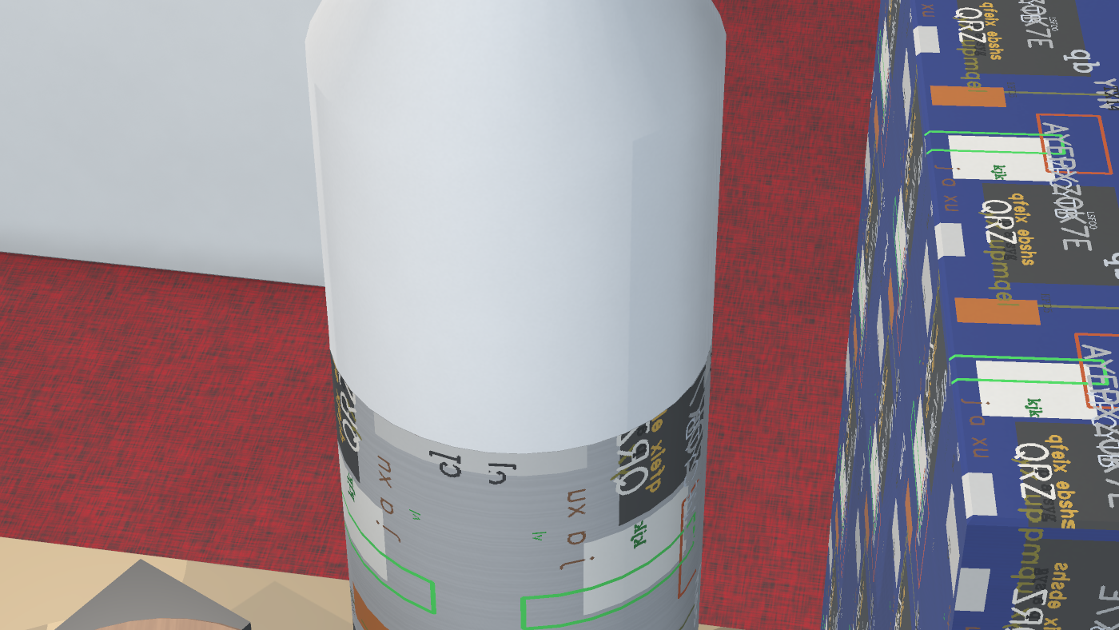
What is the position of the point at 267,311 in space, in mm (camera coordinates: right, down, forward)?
(-217, -3, 1771)

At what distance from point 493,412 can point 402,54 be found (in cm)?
8.3

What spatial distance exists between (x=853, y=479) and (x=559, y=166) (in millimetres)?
106

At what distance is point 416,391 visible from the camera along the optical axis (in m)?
0.509

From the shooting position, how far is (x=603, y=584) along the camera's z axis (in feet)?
1.785

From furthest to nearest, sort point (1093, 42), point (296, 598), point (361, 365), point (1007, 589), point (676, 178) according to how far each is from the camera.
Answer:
point (296, 598), point (361, 365), point (676, 178), point (1093, 42), point (1007, 589)

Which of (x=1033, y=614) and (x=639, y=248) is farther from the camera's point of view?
(x=639, y=248)

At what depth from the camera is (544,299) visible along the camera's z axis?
0.486 m

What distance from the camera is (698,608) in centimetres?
59.4

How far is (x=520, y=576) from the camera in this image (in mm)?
536

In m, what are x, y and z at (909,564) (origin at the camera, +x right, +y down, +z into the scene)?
(0.058, 0.042, 0.396)

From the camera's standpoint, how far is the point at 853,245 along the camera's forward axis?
183.1 cm

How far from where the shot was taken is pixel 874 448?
46.9 centimetres

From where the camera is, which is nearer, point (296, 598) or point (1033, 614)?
point (1033, 614)

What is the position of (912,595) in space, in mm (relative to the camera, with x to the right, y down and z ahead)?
(58, 46, 391)

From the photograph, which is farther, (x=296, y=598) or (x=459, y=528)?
(x=296, y=598)

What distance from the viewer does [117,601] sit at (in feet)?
2.091

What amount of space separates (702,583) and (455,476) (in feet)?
3.440

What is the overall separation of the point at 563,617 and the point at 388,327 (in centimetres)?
8.8

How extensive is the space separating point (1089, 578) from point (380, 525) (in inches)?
9.65

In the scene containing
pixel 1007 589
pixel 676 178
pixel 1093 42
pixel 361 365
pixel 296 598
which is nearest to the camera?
pixel 1007 589

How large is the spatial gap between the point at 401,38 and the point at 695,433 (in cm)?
12.8

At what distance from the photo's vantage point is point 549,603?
0.543 metres
